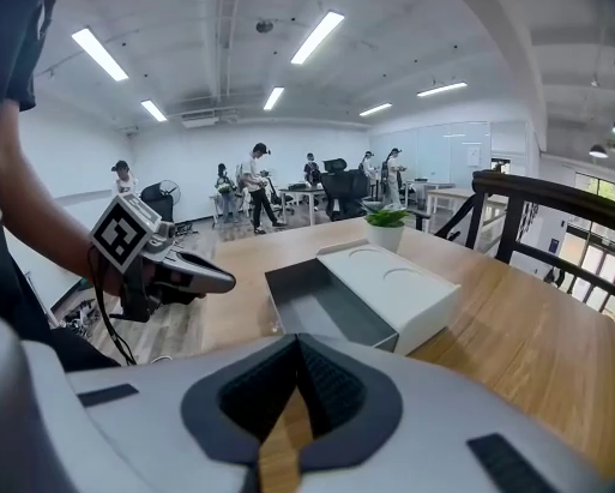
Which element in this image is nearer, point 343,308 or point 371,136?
point 343,308

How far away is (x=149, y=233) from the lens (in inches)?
6.21

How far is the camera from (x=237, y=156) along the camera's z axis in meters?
5.029

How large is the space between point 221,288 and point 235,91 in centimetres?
587.2

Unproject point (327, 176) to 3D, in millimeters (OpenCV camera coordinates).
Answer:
(281, -940, 2363)

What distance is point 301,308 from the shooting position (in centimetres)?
34.6

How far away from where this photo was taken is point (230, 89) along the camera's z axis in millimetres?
3661

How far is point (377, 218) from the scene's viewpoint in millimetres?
497

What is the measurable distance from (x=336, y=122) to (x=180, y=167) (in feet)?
17.509

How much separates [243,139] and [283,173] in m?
1.650

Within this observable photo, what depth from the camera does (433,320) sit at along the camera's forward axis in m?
0.225

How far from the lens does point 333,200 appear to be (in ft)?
8.332

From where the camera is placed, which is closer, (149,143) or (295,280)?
(295,280)

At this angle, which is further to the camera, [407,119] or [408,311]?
[407,119]

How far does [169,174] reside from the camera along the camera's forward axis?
437.2 centimetres

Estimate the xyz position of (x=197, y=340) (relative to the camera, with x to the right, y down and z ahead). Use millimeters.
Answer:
(-831, 719, 1160)

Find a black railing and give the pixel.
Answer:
[520, 187]

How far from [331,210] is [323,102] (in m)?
4.904
